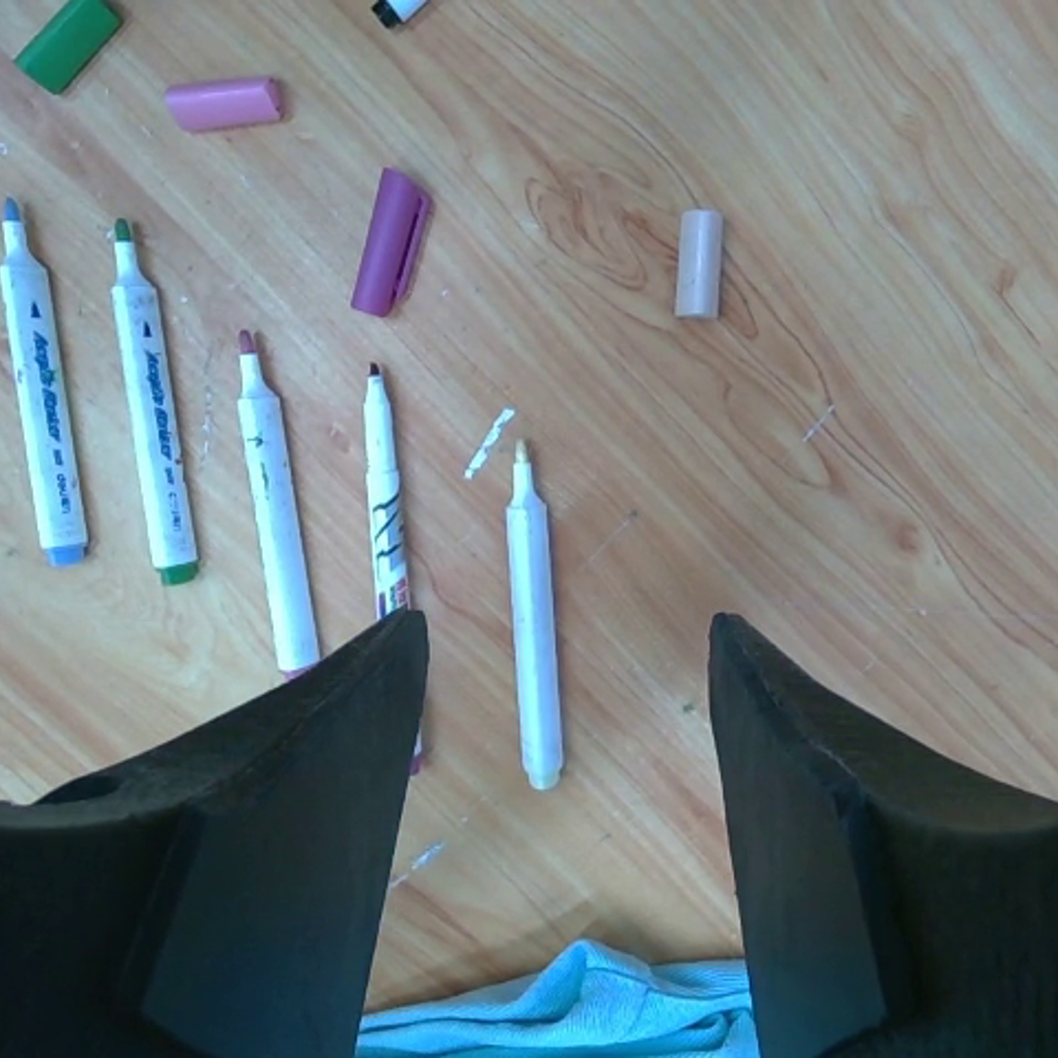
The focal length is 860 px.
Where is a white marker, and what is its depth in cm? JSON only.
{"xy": [38, 373], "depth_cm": 26.1}
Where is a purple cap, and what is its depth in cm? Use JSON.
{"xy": [400, 208], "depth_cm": 25.2}
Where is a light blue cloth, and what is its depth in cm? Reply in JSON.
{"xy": [596, 1001], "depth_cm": 26.8}
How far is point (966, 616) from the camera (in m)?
0.277
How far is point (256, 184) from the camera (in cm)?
25.9
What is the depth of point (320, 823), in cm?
9.4
